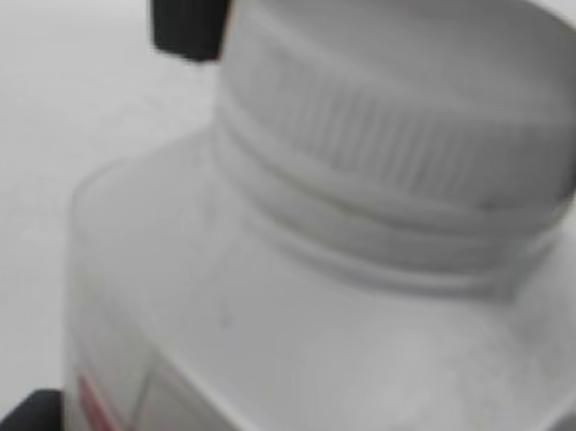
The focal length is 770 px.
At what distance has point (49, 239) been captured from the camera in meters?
0.223

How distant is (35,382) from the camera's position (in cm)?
18.1

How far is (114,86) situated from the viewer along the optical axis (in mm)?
303

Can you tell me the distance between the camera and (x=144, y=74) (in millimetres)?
316

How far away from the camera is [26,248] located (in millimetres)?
217

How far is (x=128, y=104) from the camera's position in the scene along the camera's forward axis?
29.4 centimetres

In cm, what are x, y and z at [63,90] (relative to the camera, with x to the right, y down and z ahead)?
(-8.4, -4.7, 29.2)

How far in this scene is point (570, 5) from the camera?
0.523 meters

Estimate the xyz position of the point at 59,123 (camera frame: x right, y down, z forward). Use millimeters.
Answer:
(-81, -32, 273)

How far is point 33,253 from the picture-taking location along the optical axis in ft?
0.710

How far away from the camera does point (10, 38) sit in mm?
316

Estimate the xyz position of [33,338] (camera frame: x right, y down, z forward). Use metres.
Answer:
(-0.063, 0.031, 0.192)
